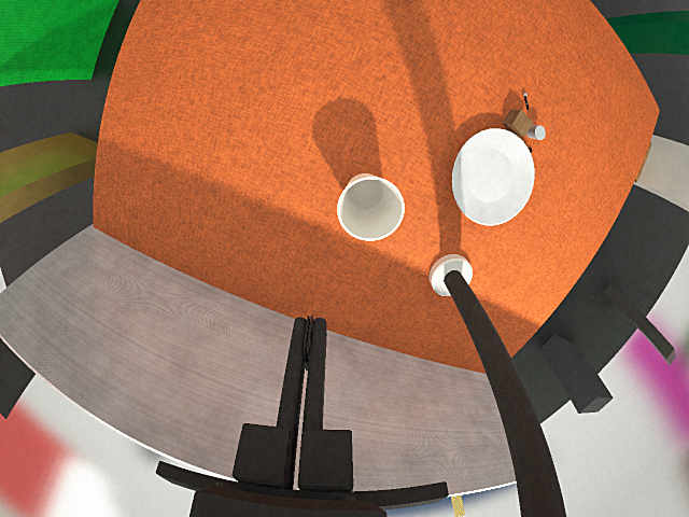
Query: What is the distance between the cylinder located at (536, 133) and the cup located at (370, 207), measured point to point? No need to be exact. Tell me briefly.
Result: Close to 336 mm.
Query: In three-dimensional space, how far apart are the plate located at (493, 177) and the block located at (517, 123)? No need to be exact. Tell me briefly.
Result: About 111 mm, straight-line.
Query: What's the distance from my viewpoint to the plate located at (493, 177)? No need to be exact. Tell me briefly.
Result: 424 mm, roughly.
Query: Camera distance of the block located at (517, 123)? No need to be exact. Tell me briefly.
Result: Looks like 347 mm.
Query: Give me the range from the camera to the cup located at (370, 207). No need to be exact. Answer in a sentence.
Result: It's roughly 453 mm from the lens.
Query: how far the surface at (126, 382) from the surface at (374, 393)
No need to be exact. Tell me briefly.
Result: Close to 441 mm.
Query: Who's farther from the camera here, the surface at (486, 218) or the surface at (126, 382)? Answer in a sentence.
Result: The surface at (486, 218) is more distant.
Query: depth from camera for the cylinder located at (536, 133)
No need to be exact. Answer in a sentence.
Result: The depth is 355 mm.
